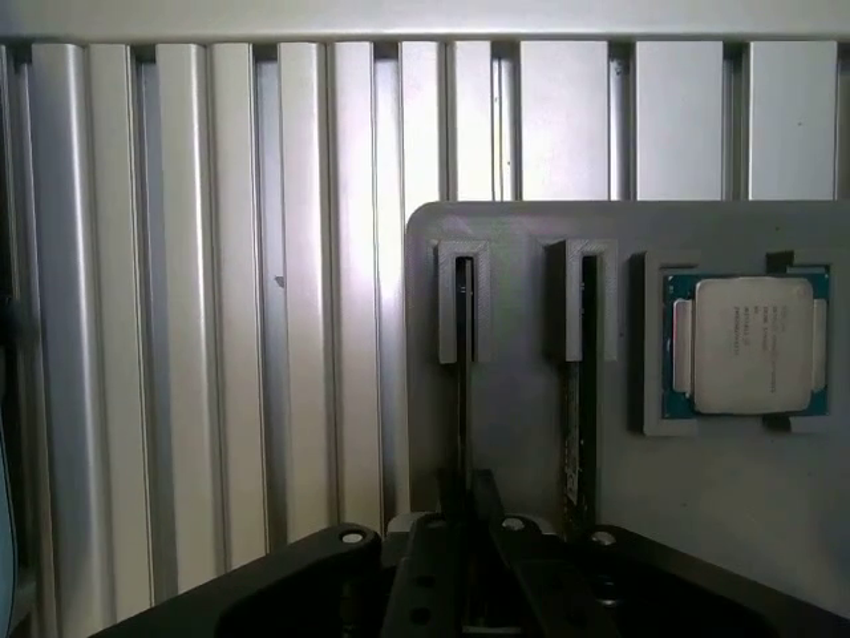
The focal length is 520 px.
**Give your best guess for how wide the processor chip @ (745,339) is.
1. 26 mm 2. 50 mm**
2

**Estimate the camera's range to the processor chip @ (745,339).
1. 160 mm 2. 265 mm**
1

**How far does the camera sit from the grey parts tray @ (748,492)?
1. 88 mm 2. 176 mm 3. 354 mm**
2

